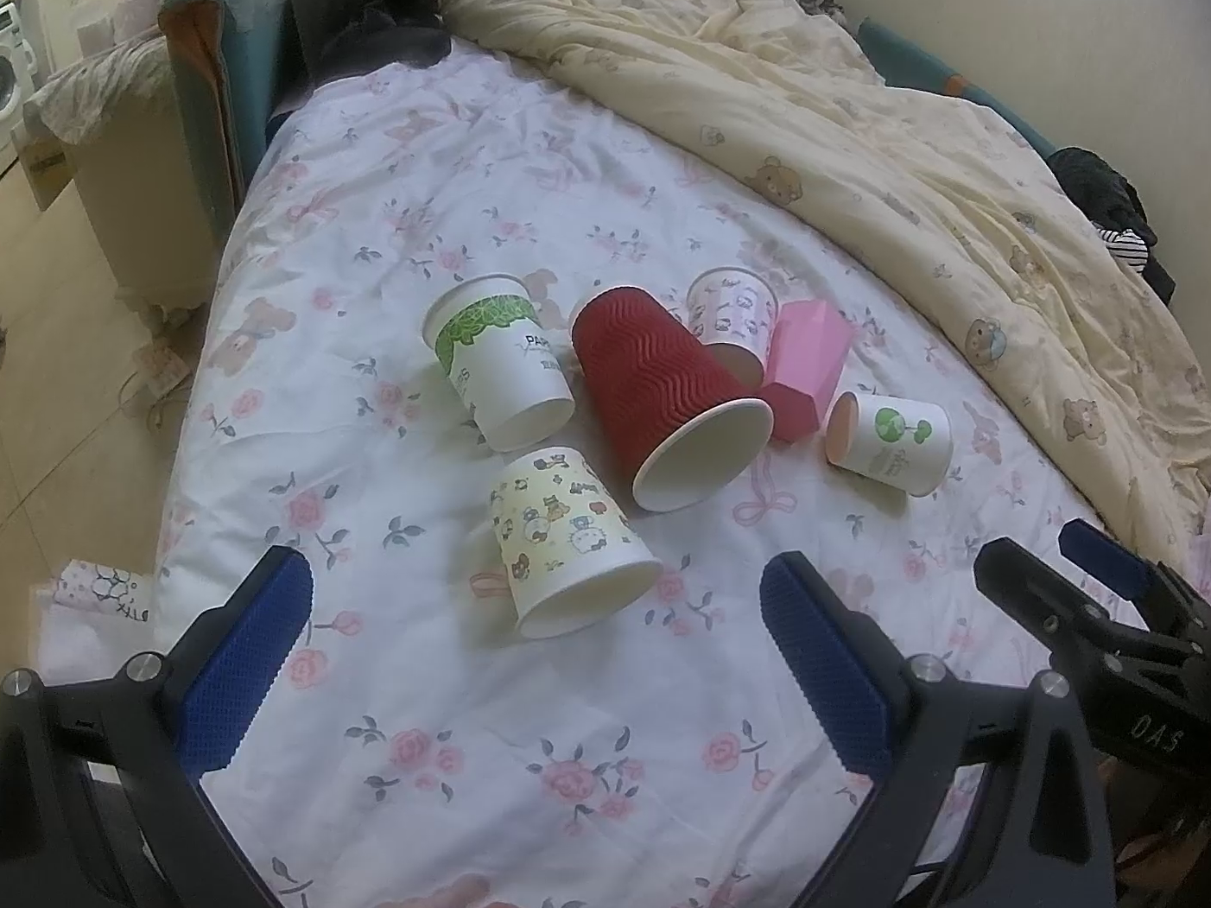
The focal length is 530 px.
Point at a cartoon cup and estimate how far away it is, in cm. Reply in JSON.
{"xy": [576, 562], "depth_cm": 20.2}
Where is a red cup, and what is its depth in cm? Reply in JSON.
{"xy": [682, 426], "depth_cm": 24.0}
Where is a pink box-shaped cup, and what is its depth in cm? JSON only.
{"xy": [812, 336], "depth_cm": 33.4}
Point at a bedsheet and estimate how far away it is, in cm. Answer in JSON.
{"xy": [639, 781], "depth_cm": 19.6}
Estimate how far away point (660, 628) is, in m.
0.252
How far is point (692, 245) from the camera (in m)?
0.465
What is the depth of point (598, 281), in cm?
40.9
